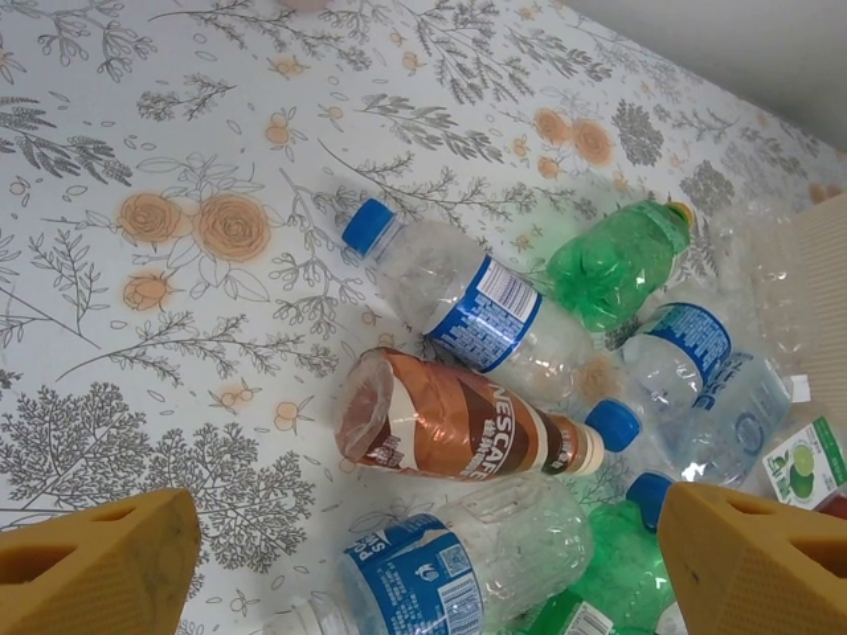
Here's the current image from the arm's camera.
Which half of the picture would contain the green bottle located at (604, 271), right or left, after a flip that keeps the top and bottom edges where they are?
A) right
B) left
B
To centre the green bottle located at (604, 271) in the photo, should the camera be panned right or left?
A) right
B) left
A
